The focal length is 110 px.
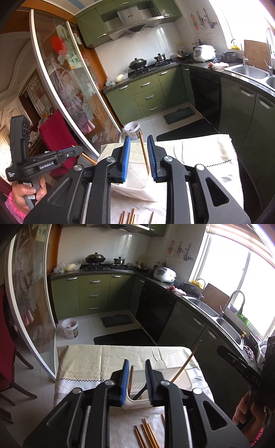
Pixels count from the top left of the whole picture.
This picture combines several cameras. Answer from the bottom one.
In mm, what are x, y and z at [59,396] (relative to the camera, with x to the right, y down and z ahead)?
(-240, 186, 225)

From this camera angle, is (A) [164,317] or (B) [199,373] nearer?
(B) [199,373]

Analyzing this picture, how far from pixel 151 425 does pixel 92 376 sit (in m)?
0.247

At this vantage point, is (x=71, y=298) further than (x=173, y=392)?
Yes

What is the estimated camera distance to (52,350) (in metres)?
0.933

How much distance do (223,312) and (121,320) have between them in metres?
1.519

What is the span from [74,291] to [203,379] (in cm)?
163.7

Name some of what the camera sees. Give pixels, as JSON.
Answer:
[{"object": "white utensil box", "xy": [137, 382]}]

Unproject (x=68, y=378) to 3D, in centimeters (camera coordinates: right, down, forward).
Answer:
(-22.8, 13.9, 28.1)

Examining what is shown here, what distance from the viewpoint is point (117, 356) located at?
0.400 meters

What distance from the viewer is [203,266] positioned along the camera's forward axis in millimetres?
1083

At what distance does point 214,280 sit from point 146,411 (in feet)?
5.464

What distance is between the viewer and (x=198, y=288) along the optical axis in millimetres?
1190

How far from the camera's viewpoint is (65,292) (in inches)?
44.16

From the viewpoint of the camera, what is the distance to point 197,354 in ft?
2.910

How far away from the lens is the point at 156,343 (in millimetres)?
1432

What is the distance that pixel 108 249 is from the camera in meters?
1.348

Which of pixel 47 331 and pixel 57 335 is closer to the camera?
pixel 47 331
